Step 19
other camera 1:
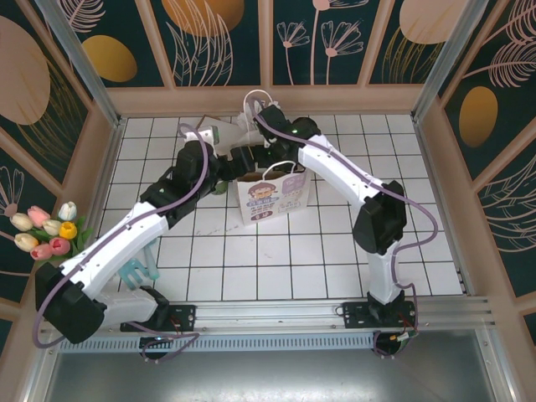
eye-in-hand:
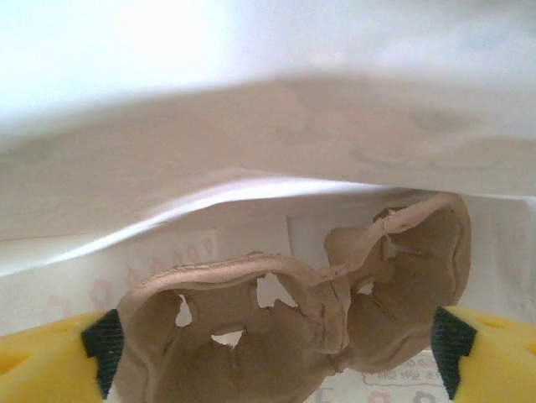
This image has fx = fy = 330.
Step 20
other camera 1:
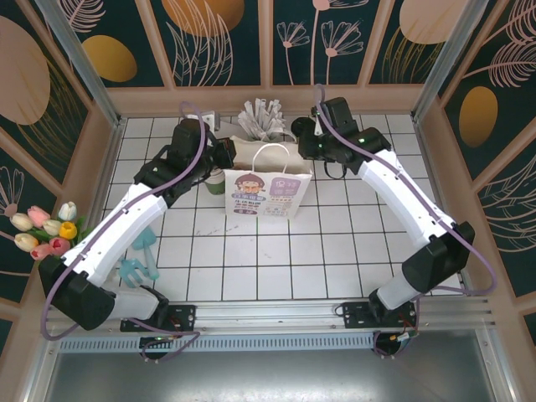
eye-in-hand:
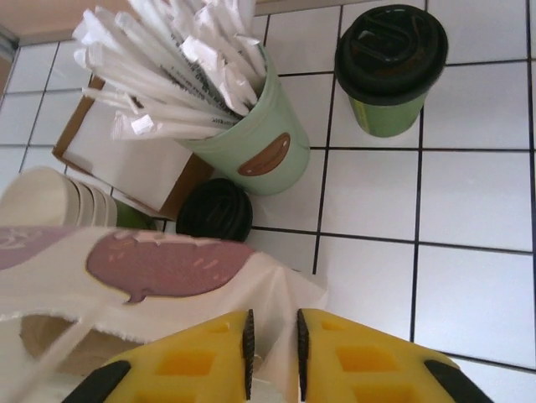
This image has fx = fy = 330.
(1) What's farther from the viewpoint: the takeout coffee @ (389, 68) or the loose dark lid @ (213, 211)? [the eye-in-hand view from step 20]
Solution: loose dark lid
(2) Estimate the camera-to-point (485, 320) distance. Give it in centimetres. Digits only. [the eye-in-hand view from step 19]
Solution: 7.9
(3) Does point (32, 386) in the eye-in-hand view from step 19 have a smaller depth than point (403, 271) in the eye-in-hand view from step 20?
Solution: yes
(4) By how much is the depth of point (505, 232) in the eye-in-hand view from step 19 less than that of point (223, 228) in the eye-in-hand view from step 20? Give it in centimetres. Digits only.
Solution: 15.0
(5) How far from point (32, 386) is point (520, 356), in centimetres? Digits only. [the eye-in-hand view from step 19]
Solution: 9.3
